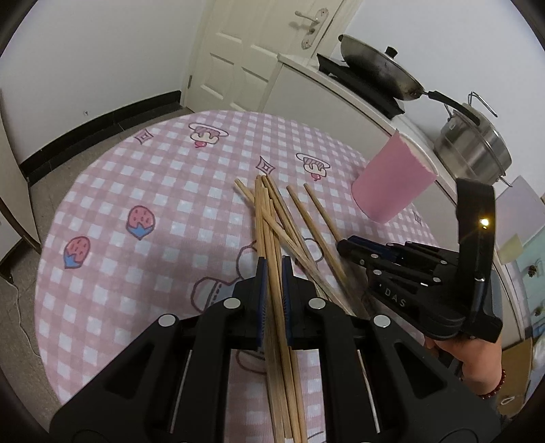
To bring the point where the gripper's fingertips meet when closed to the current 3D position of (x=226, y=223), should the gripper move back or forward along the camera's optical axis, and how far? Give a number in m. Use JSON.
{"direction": "forward", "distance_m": 0.053}

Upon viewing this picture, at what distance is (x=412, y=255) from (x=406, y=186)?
3.55 inches

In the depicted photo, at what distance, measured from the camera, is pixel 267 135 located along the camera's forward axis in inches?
11.43

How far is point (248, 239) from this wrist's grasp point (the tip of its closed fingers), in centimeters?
5.7

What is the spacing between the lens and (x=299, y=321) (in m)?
0.072

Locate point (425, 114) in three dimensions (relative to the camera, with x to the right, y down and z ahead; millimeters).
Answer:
(667, -422, 679)

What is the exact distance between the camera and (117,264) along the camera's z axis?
4.80 inches

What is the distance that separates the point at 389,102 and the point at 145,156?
530mm

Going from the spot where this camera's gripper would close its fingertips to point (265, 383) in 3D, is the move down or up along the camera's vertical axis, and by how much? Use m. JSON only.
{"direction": "down", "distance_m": 0.090}

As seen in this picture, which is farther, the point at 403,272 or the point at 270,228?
the point at 270,228

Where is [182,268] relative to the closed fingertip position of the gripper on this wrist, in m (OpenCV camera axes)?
(-0.069, 0.009, 0.014)

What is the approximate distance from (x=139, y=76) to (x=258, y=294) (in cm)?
156.4

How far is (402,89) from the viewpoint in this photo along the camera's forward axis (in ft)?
1.467

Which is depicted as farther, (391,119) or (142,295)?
(391,119)

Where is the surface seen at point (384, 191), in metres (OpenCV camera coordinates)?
(0.140, -0.023, 0.240)

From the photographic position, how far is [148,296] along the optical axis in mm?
121

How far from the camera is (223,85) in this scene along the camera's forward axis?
117.5 centimetres

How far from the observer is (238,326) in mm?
69

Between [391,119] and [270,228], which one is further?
[391,119]

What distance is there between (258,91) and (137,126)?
2.825 ft

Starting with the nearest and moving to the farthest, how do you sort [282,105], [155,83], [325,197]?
[325,197]
[282,105]
[155,83]

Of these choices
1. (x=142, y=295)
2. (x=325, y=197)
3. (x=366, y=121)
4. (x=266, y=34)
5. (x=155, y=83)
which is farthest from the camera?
(x=155, y=83)

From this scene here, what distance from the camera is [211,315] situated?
6.8 centimetres

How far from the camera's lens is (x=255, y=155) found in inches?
9.99

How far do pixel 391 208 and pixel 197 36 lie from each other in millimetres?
1592

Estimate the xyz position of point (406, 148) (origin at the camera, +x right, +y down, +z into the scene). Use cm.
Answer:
(15.2, -7.1, 20.1)

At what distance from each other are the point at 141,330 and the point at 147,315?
1.2 cm
